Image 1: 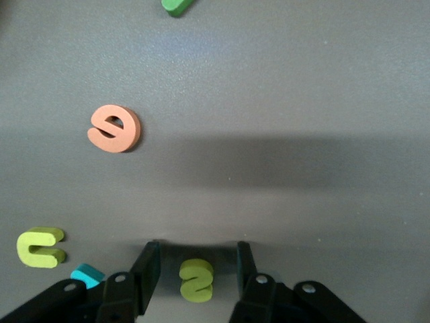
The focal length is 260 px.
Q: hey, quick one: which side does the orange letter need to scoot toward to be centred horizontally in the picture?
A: right
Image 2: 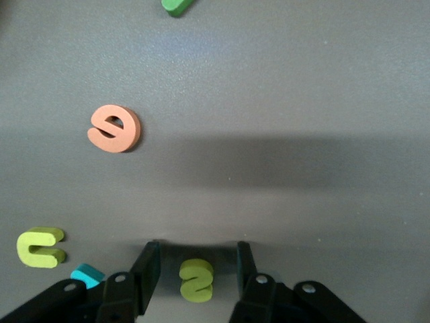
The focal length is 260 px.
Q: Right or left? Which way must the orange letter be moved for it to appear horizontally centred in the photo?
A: right
